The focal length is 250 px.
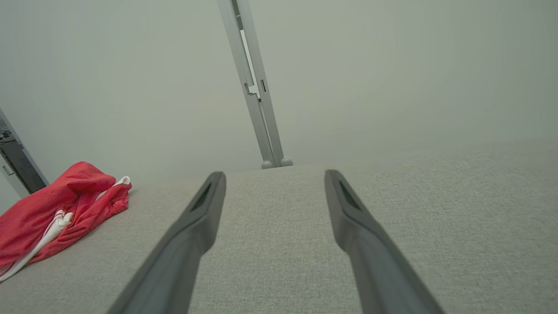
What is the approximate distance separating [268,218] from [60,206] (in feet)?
1.21

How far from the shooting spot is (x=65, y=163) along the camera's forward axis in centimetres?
93.9

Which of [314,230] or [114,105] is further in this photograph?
[114,105]

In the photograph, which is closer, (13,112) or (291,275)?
(291,275)

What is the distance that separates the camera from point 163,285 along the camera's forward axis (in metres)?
0.06

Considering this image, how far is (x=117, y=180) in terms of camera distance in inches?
37.03

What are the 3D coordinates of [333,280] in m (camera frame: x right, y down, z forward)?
(0.051, 0.116, 0.235)

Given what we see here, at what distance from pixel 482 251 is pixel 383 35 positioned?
56.4cm

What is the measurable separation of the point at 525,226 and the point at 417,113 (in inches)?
20.15

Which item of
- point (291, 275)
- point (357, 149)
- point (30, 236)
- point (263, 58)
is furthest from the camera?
point (357, 149)

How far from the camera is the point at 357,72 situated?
2.220 feet

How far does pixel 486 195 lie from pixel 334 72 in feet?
1.59

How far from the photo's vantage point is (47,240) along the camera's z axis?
1.215ft

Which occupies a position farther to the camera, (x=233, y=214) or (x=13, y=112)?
(x=13, y=112)

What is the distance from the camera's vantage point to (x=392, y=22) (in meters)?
0.62

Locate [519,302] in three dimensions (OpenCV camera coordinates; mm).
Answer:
(183, 111, 187)

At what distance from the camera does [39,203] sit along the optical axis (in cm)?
37.4

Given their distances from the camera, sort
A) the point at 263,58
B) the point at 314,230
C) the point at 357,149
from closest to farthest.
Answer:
the point at 314,230 < the point at 263,58 < the point at 357,149

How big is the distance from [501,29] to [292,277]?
2.469ft

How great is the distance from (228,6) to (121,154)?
0.65m

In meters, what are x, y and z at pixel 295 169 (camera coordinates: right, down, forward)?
(0.031, 0.024, 0.474)

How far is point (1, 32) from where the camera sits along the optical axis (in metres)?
0.74

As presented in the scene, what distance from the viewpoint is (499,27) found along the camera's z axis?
1.941 feet
